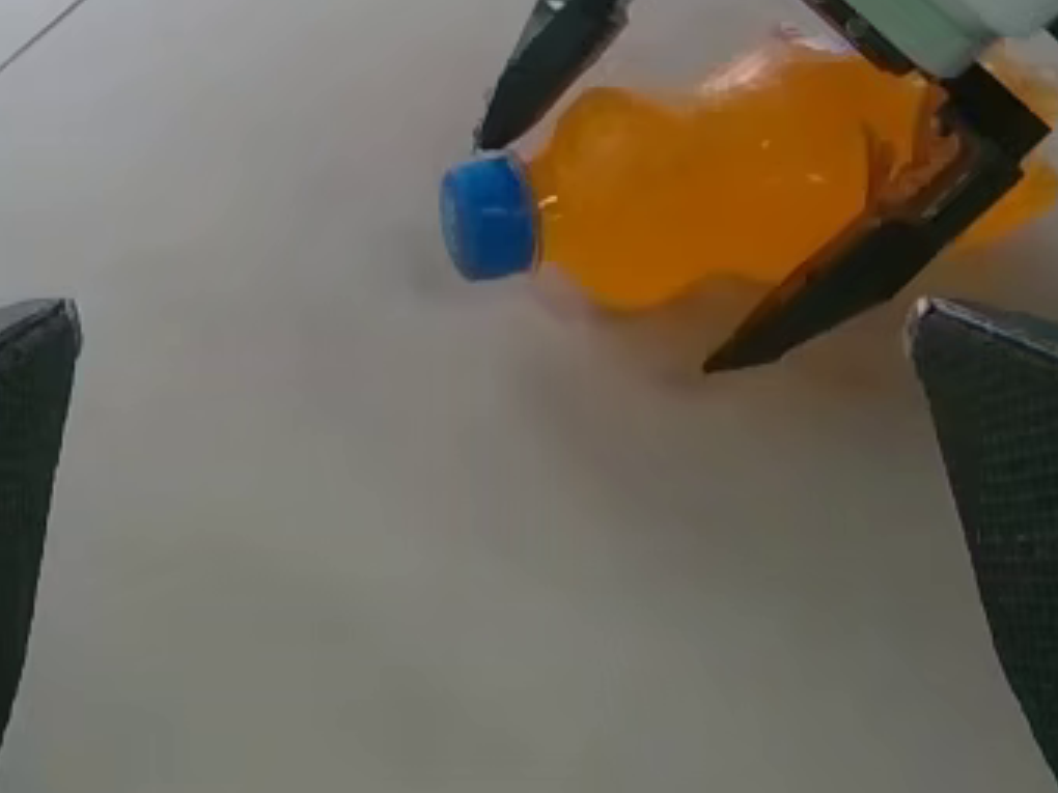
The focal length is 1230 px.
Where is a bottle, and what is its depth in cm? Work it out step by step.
Pixel: (655, 194)
Edges: (670, 94), (725, 276)
Size in pixels = √((725 − 670)² + (276 − 94)²) = 190 px
True size ≈ 4.3 cm
Distance from the camera = focal length × true size / size in pixels = 1230 × 4.3 / 190 = 27.8 cm
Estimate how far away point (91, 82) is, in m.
0.35
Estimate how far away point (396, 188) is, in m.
0.33
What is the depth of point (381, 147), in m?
0.34
